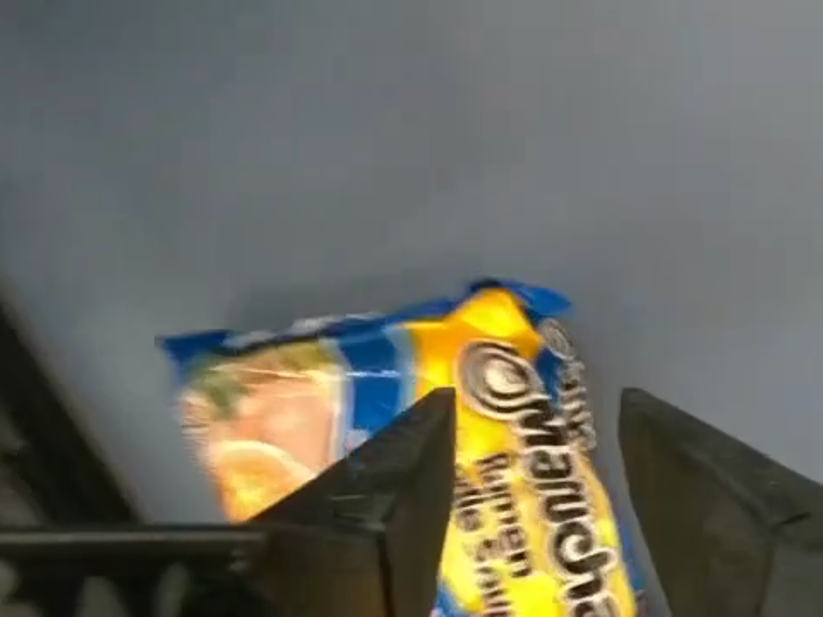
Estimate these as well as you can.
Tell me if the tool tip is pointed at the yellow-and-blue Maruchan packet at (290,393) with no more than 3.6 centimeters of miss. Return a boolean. False
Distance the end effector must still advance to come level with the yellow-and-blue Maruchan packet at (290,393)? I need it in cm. 3.1 centimeters.
